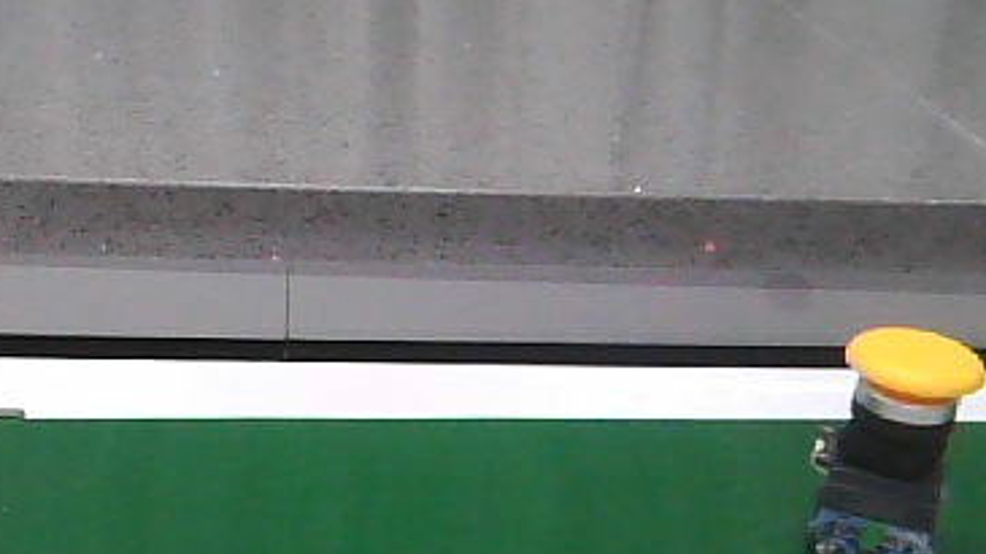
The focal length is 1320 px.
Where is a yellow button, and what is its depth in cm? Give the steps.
Location: (917, 366)
Endpoints: (849, 364), (981, 364)
Size in pixels = 981 - 849 = 132 px
Actual size ≈ 3.9 cm
Distance from the camera = focal length · actual size / size in pixels = 1320 · 3.9 / 132 = 39.0 cm
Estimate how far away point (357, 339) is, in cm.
68.5
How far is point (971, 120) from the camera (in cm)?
76.4
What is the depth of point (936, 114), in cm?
77.3
